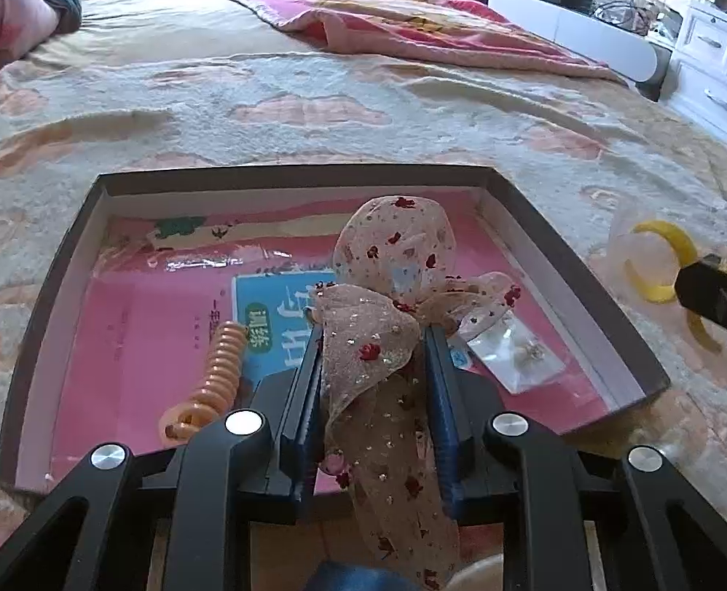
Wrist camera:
Can you tell me which is farther away, the point at <226, 106> or the point at <563, 245>? Reply in plain English.
The point at <226, 106> is deeper.
For this image, determine the depth of the point at <175, 267>. Measure in cm. A rough figure will do. Reply in plain English.
Roughly 26 centimetres from the viewpoint.
Roughly how far is the point at <563, 245> from the point at <97, 304> in the actual scene, in cm? A rough figure will do. Reply in plain English.
Estimated: 29 centimetres.
